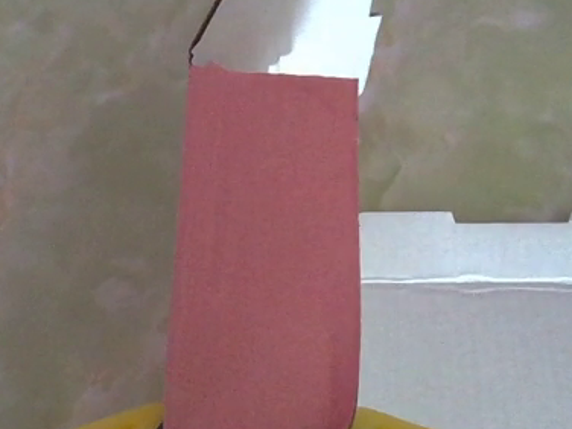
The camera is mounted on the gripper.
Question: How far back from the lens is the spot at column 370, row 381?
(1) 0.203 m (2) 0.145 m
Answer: (1)

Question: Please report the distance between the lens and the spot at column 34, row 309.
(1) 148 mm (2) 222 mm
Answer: (2)

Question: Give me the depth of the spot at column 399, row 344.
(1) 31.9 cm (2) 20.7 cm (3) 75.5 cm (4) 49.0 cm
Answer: (2)

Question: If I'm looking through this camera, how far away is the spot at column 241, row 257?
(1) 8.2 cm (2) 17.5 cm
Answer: (1)

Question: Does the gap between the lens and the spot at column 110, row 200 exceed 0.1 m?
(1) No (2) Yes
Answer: (2)

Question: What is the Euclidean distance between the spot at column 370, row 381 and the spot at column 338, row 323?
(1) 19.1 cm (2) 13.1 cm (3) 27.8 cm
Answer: (2)

